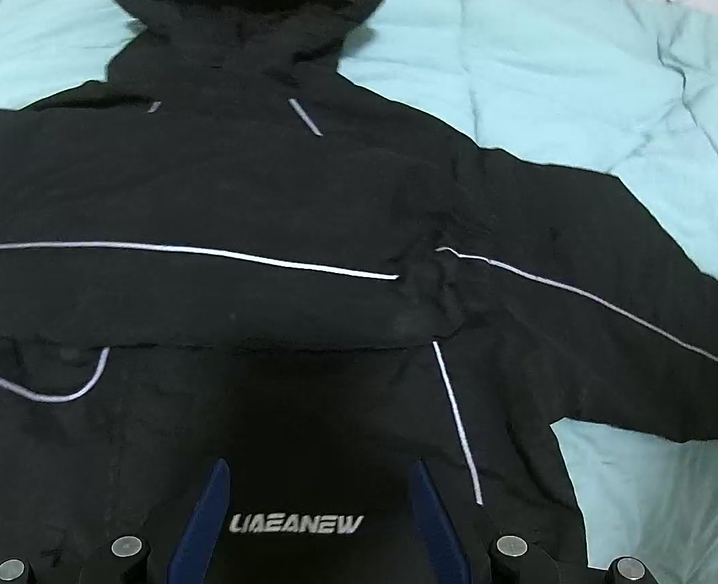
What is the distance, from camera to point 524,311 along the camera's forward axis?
28.0 centimetres

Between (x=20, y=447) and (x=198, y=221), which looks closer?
(x=20, y=447)

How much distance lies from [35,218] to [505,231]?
0.36 metres

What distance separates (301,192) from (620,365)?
0.28 m

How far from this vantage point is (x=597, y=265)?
0.31 m

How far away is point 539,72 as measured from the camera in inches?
17.75

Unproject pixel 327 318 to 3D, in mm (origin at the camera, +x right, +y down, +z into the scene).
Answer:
(-19, 16, 258)

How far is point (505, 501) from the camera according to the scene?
0.22m

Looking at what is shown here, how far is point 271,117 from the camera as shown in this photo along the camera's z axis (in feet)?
1.05

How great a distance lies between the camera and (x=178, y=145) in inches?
11.63

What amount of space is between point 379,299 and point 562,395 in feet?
0.47

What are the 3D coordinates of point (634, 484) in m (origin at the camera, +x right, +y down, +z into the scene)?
(0.227, 0.142, 0.258)

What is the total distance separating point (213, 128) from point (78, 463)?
263mm

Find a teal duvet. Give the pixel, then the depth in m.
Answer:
(570, 76), 0.452 m

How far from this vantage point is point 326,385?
0.785 ft

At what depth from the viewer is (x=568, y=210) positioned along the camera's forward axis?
1.052ft

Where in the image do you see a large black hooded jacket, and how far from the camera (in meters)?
[211,218], 0.275 meters

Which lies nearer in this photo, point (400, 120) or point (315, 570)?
point (315, 570)

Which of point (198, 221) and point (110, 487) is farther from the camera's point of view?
point (198, 221)
